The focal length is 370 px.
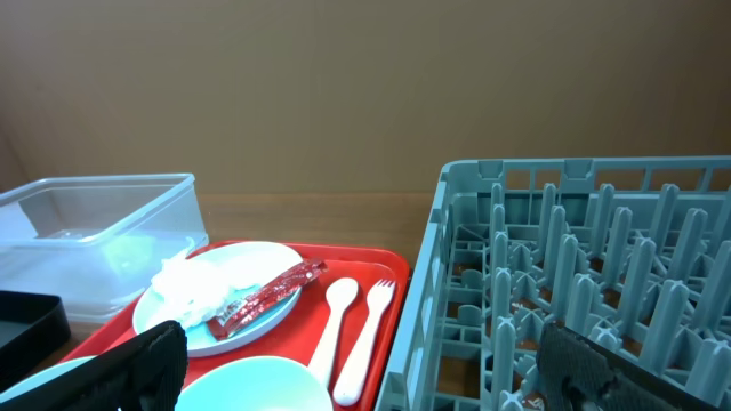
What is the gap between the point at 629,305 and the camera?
304 millimetres

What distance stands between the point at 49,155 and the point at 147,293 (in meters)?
0.62

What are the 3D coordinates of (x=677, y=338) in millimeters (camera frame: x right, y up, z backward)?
(234, -100, -272)

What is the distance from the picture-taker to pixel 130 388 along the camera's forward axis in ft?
0.24

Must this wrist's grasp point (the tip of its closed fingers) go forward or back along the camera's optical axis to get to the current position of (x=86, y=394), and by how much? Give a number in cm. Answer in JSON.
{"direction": "back", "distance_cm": 3.4}

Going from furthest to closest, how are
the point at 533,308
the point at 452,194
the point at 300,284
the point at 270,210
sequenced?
the point at 270,210
the point at 452,194
the point at 300,284
the point at 533,308

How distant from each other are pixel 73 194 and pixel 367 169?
0.48 m

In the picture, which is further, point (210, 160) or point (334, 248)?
point (210, 160)

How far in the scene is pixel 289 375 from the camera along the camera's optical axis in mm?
271

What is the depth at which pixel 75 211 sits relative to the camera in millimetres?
610

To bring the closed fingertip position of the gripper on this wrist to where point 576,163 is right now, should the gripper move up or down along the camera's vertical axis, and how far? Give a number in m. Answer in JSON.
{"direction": "up", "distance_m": 0.081}

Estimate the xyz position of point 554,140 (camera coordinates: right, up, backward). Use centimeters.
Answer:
(28.7, 9.5, -55.0)

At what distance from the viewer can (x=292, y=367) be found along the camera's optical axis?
269mm

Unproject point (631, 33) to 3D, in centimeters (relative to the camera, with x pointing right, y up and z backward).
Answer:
(34.7, 22.0, -47.3)

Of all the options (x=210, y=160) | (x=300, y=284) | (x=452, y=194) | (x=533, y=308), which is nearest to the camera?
(x=533, y=308)

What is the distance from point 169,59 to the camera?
0.64m

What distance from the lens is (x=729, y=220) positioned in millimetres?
361

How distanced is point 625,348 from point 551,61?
0.38 metres

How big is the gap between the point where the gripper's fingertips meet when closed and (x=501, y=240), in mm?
244

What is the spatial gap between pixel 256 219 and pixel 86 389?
22.18 inches

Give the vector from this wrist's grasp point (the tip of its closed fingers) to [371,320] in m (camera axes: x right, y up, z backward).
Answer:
(0.010, -0.077, -0.262)

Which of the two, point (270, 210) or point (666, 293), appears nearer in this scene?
point (666, 293)

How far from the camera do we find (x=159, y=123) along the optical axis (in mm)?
696

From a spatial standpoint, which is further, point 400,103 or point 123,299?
point 400,103

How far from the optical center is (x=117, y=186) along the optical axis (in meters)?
0.56

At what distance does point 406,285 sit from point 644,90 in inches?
16.84

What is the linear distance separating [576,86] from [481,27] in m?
0.16
